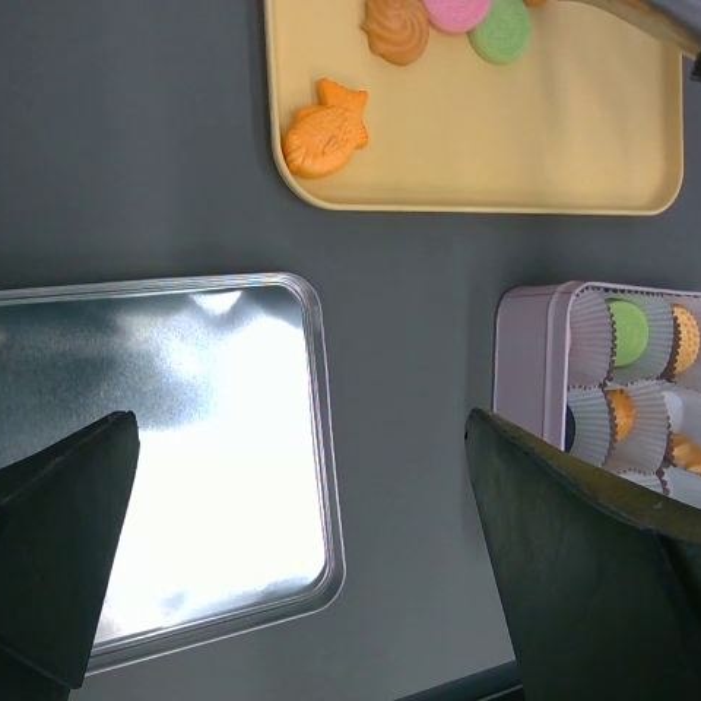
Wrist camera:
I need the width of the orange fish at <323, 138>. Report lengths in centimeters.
The true width of the orange fish at <323, 138> is 3.7 cm.
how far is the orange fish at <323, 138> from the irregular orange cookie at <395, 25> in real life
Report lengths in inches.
Taking depth into account, the irregular orange cookie at <395, 25> and the orange fish at <323, 138> are 3.2 in apart.
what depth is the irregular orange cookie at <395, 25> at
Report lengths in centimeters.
The irregular orange cookie at <395, 25> lies at roughly 31.2 cm from the camera.
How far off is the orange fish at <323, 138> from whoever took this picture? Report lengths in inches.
Measured from the camera, the orange fish at <323, 138> is 11.6 in away.
